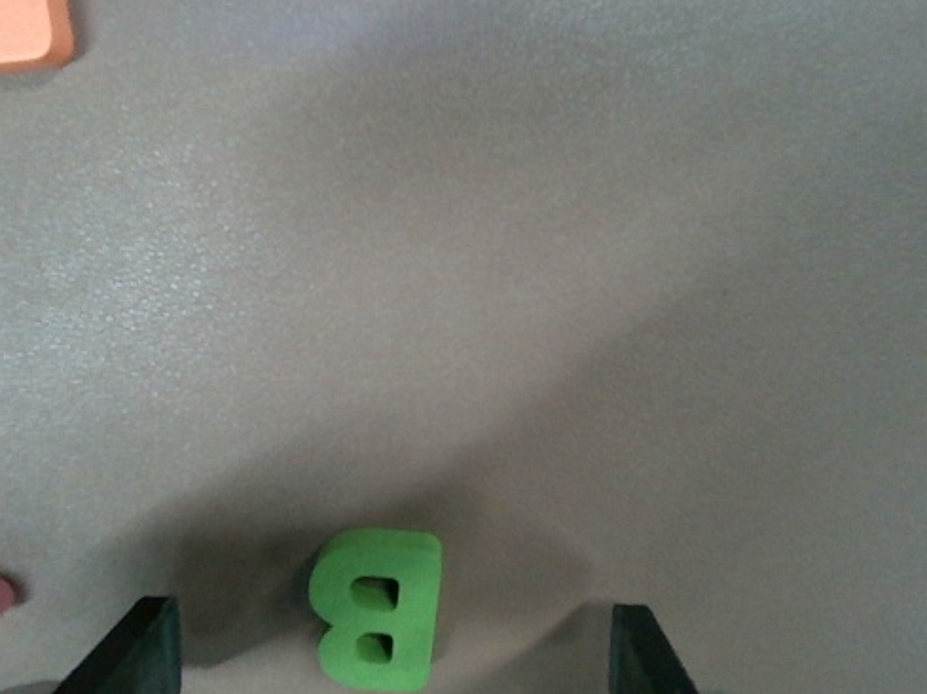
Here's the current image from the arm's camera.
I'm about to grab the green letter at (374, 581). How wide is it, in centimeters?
2.4 centimeters
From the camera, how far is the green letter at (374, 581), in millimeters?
146 millimeters
